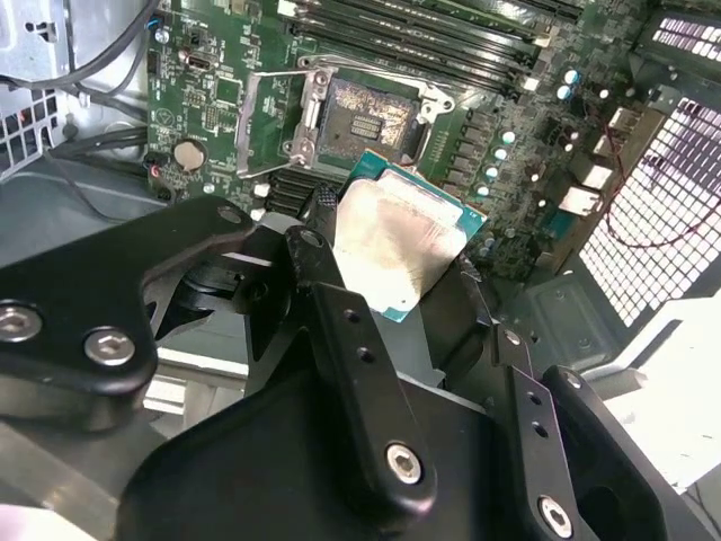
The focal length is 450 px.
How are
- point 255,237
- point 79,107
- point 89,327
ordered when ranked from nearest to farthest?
point 89,327
point 255,237
point 79,107

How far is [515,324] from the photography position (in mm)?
313

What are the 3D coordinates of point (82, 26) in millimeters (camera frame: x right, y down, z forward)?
(-174, -153, 278)

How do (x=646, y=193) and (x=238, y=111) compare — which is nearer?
(x=646, y=193)

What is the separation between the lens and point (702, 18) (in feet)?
0.704

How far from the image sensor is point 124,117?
314 millimetres

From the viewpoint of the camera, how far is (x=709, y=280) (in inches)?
7.95

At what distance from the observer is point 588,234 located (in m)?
0.303

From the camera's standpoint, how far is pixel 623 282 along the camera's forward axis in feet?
0.857

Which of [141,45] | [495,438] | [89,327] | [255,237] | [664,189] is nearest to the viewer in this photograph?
[89,327]

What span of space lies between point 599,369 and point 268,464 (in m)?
0.228

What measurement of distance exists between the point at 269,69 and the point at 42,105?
149mm

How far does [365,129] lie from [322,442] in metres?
0.256

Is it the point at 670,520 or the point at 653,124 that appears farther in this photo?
the point at 653,124

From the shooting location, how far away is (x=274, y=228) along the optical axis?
118 mm

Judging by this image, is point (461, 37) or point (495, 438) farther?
point (461, 37)

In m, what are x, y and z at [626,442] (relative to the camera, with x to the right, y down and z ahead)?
(0.057, 0.037, 0.095)

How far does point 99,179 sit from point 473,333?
313mm

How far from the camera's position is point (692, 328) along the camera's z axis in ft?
0.714

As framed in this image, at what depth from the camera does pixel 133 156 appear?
0.330 metres

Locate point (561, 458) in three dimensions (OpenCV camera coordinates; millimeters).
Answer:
(36, 34, 79)

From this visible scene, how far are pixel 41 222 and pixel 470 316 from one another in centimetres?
27.7

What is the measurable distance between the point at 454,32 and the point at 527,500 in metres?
0.264
